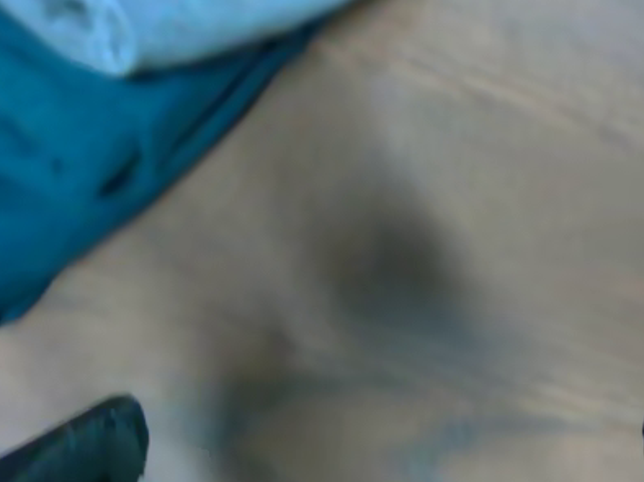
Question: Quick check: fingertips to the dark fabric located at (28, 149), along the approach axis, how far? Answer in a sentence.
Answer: Counting only the direction the gripper points, the dark fabric located at (28, 149) is ahead of the jaw tips by 0.123 m.

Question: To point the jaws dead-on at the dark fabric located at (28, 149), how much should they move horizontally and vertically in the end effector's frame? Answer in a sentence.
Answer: Aligning the claw with the dark fabric located at (28, 149) in the tool frame takes 0.140 m to the left and 0.013 m up.

